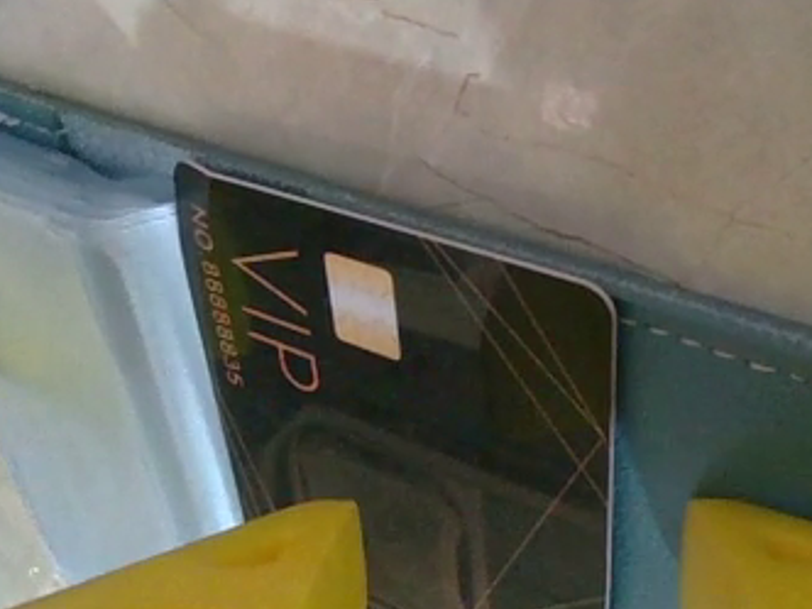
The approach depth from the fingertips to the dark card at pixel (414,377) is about 11 mm.
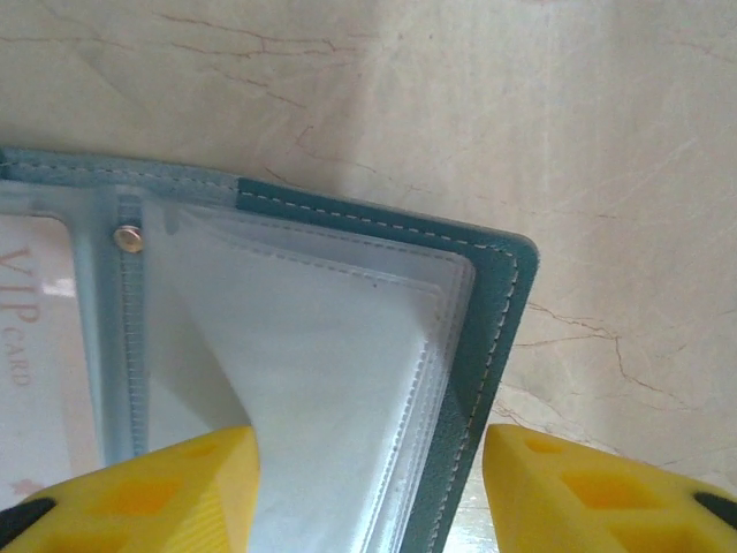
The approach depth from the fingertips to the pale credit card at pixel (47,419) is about 10 mm.
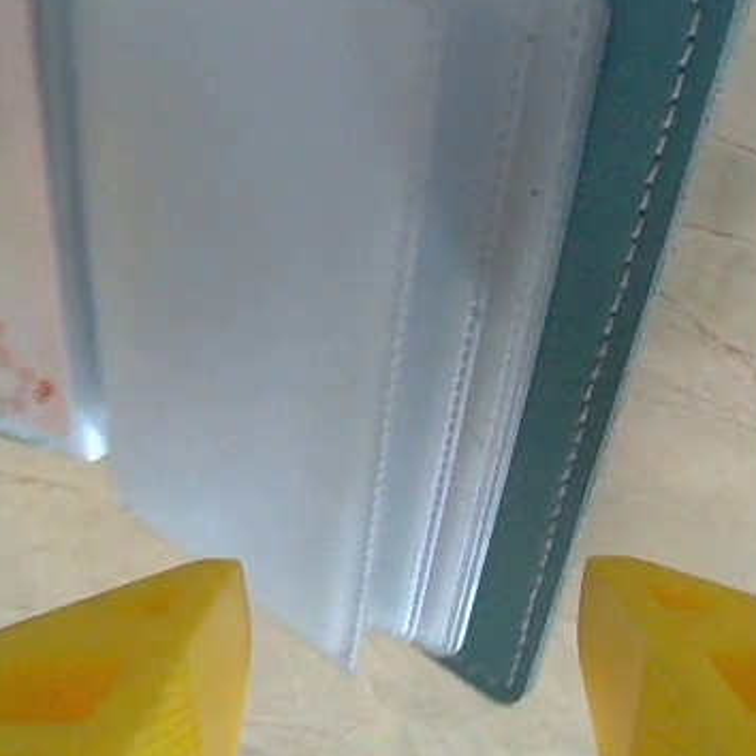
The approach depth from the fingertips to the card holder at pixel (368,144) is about 26 mm.
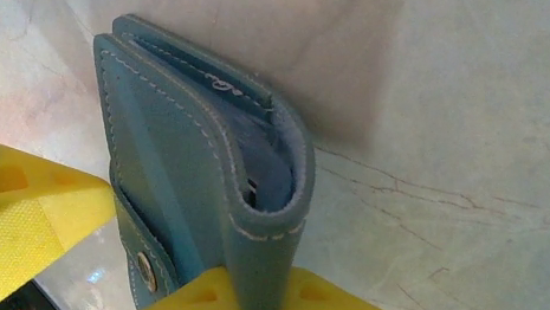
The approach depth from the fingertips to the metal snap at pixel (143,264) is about 27 mm.
